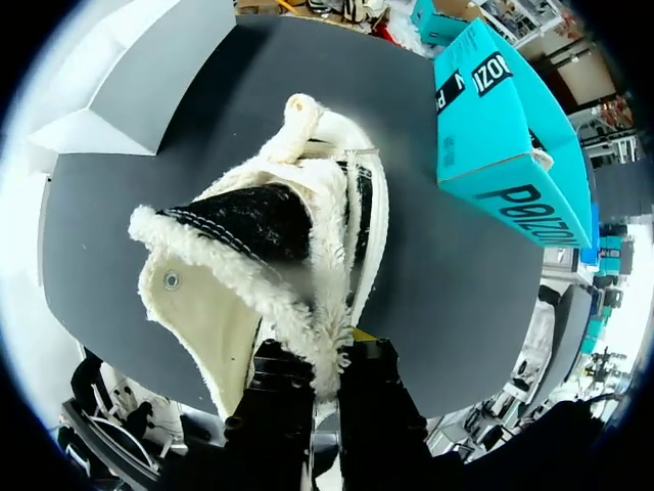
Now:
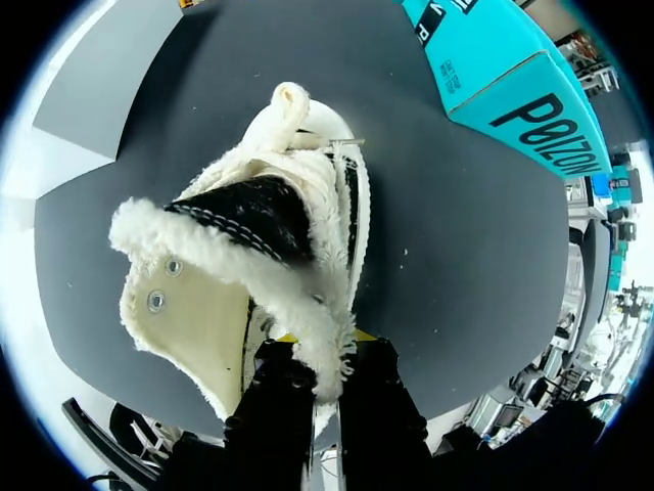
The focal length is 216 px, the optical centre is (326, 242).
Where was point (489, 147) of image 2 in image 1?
[469, 215]
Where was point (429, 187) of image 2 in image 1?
[403, 241]
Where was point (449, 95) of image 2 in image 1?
[443, 168]
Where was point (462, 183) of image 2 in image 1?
[433, 242]
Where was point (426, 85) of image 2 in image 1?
[429, 153]
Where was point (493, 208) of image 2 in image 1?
[456, 266]
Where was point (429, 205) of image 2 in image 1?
[400, 254]
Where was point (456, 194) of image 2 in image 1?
[425, 250]
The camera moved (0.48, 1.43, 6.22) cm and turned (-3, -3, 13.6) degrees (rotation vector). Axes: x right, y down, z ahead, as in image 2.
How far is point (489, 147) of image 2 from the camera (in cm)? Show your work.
Match in image 1: (469, 215)
Lens distortion: too large to triangulate
Depth: about 19.9 cm
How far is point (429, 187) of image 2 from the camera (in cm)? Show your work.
Match in image 1: (403, 241)
Lens distortion: too large to triangulate
Depth: about 18.7 cm
